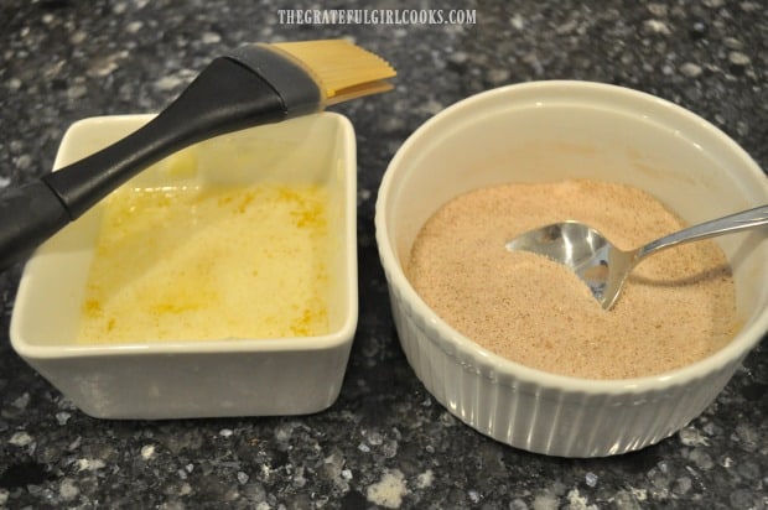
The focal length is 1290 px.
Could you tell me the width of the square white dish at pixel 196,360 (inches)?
3.7
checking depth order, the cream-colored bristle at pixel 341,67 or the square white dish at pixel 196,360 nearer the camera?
square white dish
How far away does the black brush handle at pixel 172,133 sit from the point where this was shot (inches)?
14.7
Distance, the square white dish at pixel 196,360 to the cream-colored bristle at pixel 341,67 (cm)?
11.2
